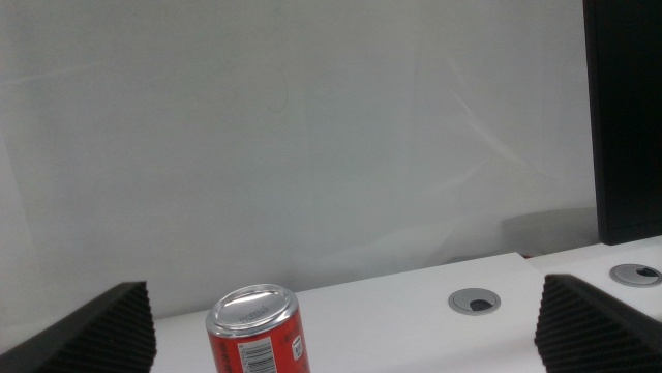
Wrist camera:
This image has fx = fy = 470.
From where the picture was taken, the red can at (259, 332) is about 26.4cm away.
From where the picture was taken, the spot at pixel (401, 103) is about 60.9cm away.
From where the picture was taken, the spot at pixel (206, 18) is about 53.4cm away.
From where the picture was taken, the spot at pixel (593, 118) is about 42.2cm away.
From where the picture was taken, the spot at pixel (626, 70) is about 41.2cm away.
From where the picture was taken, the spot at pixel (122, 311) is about 10.4cm away.
